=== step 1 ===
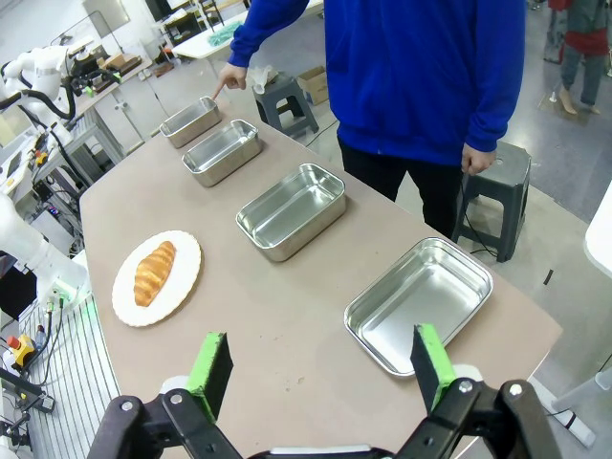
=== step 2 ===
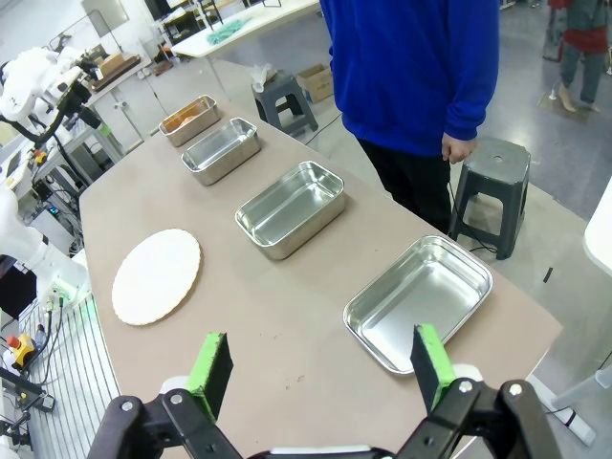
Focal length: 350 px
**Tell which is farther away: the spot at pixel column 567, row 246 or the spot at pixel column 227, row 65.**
Probably the spot at pixel column 227, row 65.

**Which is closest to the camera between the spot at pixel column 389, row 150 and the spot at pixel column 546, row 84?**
The spot at pixel column 389, row 150 is nearer.

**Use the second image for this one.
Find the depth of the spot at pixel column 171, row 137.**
92 centimeters, roughly.

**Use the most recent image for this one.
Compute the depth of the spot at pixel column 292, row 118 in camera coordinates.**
I'd estimate 236 centimeters.

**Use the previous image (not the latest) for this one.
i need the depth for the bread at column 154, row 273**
It's about 62 centimeters away.

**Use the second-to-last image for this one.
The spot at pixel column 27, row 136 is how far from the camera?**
It's about 215 centimeters away.

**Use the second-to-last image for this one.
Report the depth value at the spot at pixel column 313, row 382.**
It's about 44 centimeters away.

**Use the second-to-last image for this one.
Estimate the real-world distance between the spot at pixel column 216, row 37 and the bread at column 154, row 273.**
It's about 140 centimeters.

